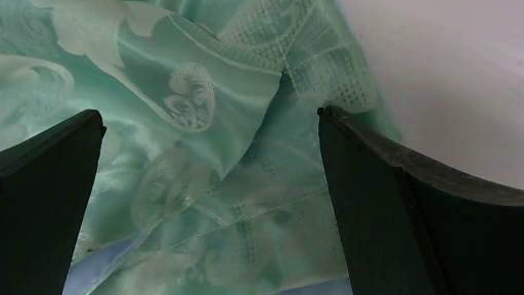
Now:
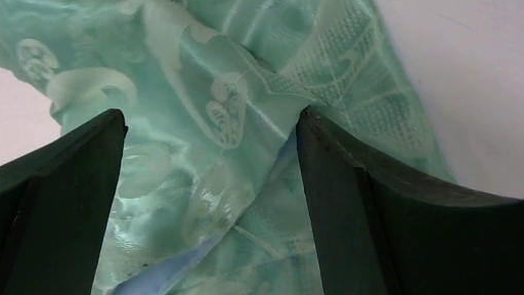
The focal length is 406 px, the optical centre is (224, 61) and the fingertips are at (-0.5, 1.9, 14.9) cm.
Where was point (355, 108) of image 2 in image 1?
[298, 66]
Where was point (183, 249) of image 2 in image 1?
[133, 232]
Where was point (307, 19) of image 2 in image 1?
out of view
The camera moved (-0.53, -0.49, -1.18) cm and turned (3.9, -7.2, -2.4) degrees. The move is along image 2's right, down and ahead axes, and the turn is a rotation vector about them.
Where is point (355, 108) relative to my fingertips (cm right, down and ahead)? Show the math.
In image 1: (298, 66)
Lens distortion: small
Corrected for the turn = (298, 66) rotated by (-3.9, 7.2, 2.4) degrees = (352, 99)
Shift in y = 99 − 108 = -9 px, too small to triangulate
Depth ≈ 15.6 cm
Right of the camera = (x − centre x) × depth ÷ focal length = (355 − 224) × 15.6 ÷ 406 = 5.0 cm
Down from the camera = (y − centre y) × depth ÷ focal length = (108 − 61) × 15.6 ÷ 406 = 1.8 cm
From the fingertips = (right, down, depth) − fingertips = (5.0, 1.8, 15.6) − (-0.5, 1.9, 14.9) = (5.5, -0.1, 0.7) cm
Between the fingers? no
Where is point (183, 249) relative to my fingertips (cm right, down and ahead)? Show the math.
In image 1: (133, 232)
Lens distortion: small
Corrected for the turn = (133, 232) rotated by (-3.9, 7.2, 2.4) degrees = (176, 258)
Shift in y = 258 − 249 = 9 px, too small to triangulate
Depth ≈ 17.5 cm
Right of the camera = (x − centre x) × depth ÷ focal length = (183 − 224) × 17.5 ÷ 406 = -1.8 cm
Down from the camera = (y − centre y) × depth ÷ focal length = (249 − 61) × 17.5 ÷ 406 = 8.1 cm
From the fingertips = (right, down, depth) − fingertips = (-1.8, 8.1, 17.5) − (-0.5, 1.9, 14.9) = (-1.3, 6.2, 2.6) cm
Between the fingers? no
